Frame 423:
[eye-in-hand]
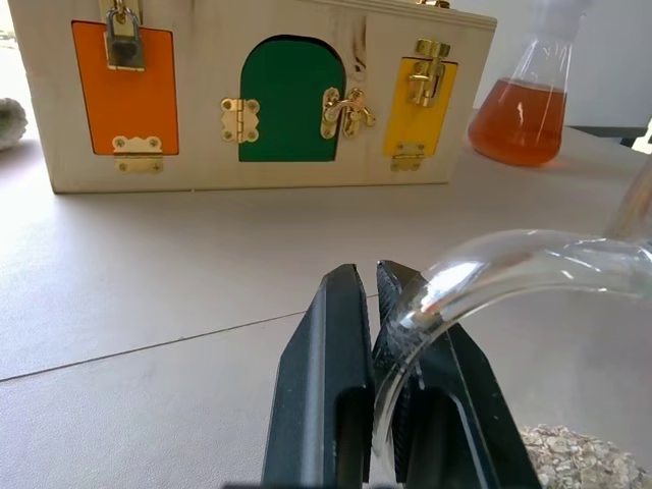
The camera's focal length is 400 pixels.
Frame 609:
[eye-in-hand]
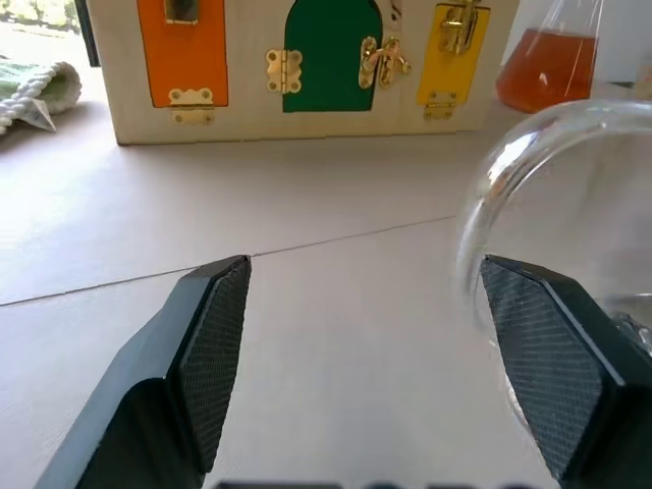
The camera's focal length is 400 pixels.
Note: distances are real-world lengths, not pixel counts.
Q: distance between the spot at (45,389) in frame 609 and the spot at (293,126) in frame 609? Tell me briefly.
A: Roughly 217 mm.
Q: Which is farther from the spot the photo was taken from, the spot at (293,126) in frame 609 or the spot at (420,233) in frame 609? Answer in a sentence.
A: The spot at (293,126) in frame 609 is deeper.
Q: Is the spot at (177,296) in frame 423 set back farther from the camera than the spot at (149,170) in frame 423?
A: No
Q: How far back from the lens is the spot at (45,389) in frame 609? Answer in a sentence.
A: It's 116 mm away.
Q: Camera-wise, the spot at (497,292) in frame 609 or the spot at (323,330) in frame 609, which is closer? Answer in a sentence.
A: The spot at (497,292) in frame 609 is closest.
